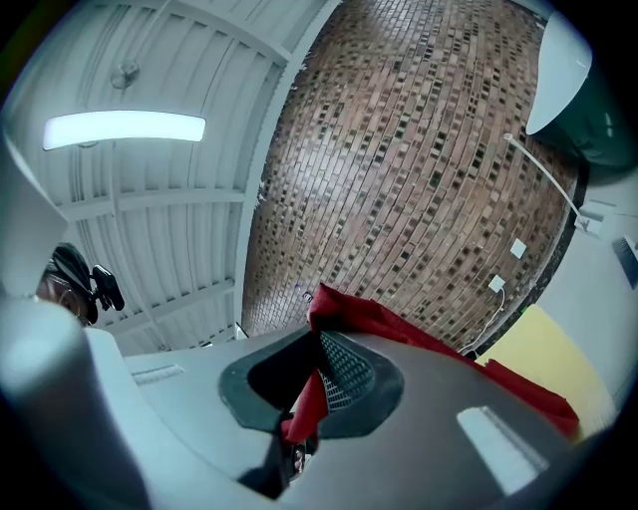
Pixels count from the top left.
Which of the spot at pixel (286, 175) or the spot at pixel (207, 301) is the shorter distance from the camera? The spot at pixel (286, 175)
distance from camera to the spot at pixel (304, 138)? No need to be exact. ~3 ft
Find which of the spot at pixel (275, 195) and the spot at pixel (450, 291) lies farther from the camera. The spot at pixel (275, 195)
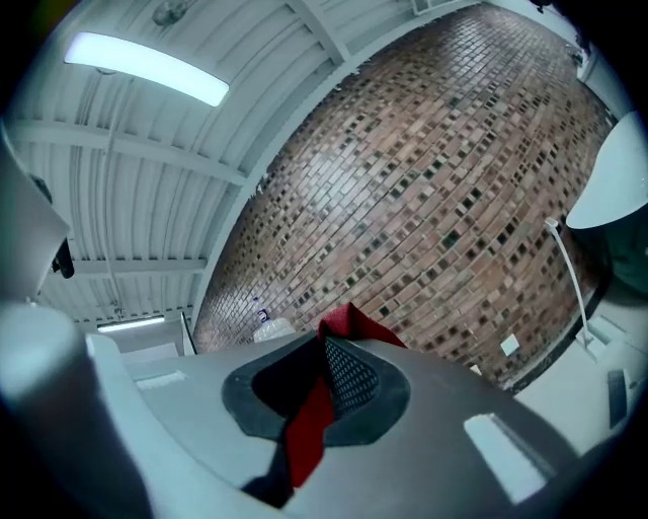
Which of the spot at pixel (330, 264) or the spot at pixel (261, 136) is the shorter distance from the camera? The spot at pixel (330, 264)
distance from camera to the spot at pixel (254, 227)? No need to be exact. ~4 ft
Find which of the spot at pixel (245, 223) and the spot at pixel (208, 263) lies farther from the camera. The spot at pixel (208, 263)
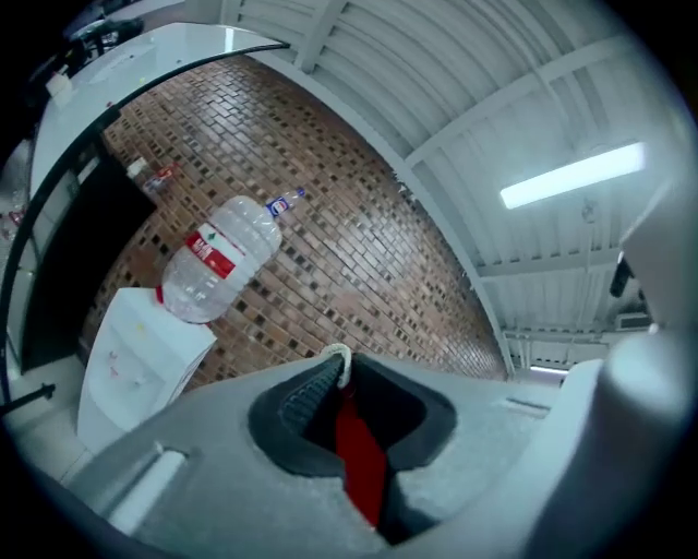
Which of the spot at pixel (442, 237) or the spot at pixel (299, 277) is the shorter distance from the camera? The spot at pixel (299, 277)
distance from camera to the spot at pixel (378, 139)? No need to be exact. ~4 ft
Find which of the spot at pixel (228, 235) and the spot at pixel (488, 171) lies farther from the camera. The spot at pixel (488, 171)
